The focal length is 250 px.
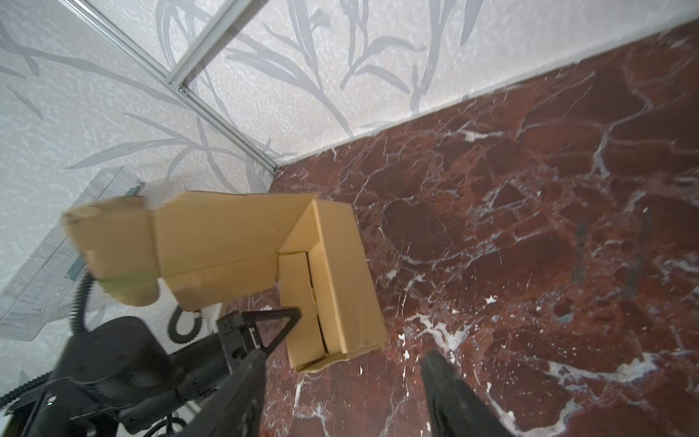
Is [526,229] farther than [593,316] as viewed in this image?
Yes

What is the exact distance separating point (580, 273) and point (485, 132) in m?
0.272

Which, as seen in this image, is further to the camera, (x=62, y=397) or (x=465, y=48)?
(x=465, y=48)

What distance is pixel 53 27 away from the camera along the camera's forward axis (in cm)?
57.5

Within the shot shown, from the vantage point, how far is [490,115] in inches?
18.64

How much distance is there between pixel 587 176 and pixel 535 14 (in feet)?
0.918

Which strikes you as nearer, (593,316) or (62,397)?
(62,397)

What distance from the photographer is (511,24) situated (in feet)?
1.421

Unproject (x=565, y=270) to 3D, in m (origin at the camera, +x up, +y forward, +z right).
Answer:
(-0.058, 0.307, 0.282)

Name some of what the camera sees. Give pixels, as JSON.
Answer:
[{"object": "box", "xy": [332, 272]}]

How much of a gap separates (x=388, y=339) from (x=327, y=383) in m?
0.135

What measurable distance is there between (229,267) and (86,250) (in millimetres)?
136

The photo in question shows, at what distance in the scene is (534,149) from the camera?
1.299 feet

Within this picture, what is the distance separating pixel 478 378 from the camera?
0.310 m

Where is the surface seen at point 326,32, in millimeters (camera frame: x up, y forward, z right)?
(376, 527, -29)

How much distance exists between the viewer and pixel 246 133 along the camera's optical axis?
87.9 centimetres

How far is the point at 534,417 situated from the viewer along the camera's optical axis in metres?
0.267

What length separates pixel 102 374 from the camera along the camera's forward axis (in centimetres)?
20.5
